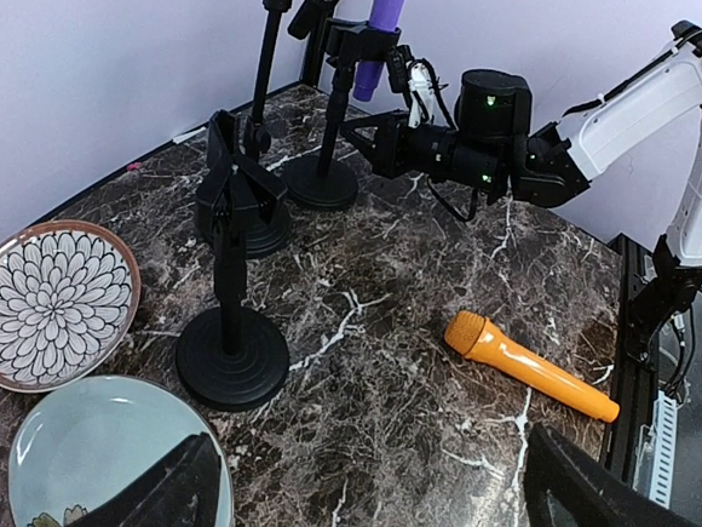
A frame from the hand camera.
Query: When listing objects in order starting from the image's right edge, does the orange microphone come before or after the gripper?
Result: before
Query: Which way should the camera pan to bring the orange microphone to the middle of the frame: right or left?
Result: right
